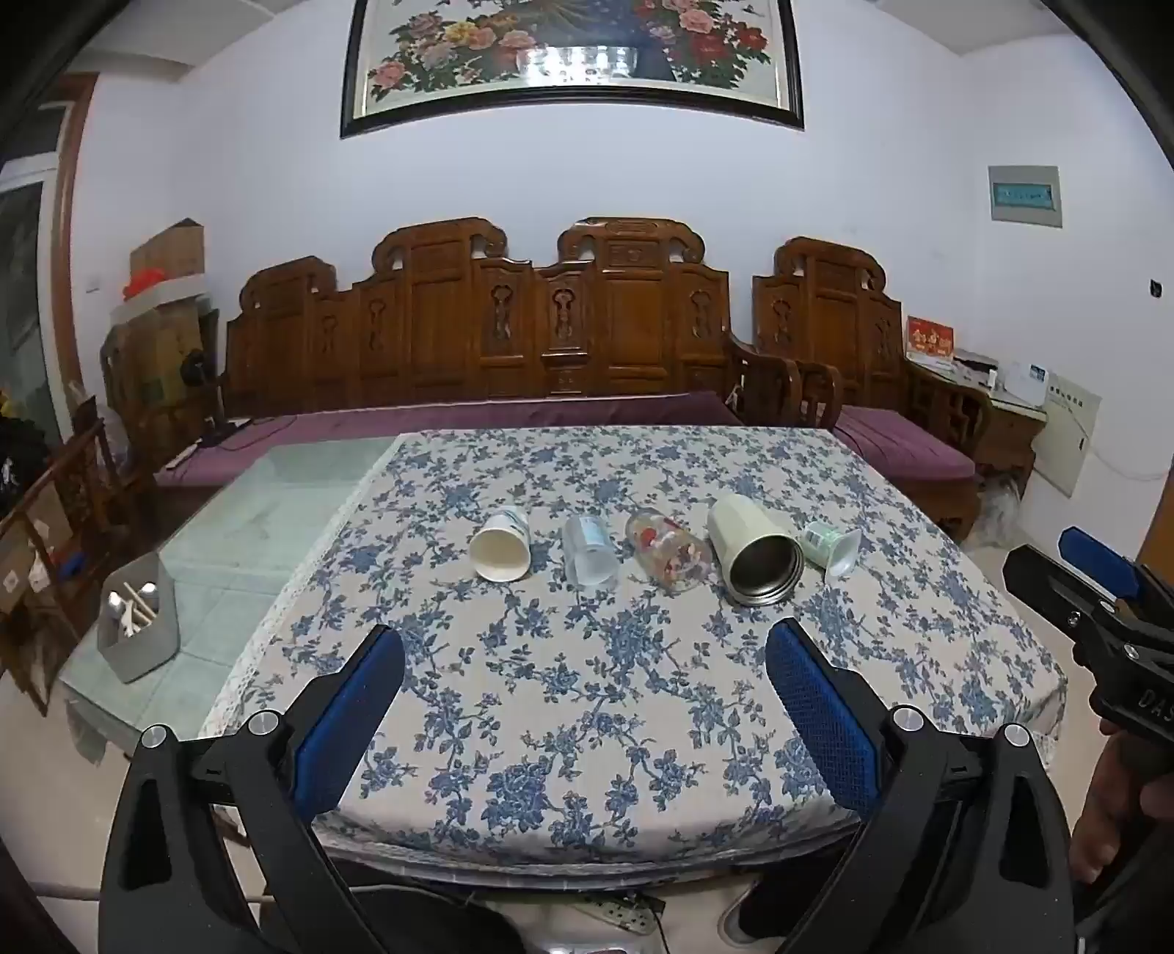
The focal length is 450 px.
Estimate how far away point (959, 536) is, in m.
1.17
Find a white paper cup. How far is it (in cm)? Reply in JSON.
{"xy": [501, 547], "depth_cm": 49.6}
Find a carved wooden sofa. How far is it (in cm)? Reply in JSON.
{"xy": [514, 331], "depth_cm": 148.5}
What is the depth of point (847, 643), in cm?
40.5
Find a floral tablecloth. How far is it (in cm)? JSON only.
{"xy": [588, 698], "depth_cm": 36.5}
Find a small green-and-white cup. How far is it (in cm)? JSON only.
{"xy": [831, 547], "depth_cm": 47.5}
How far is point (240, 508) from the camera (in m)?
0.66
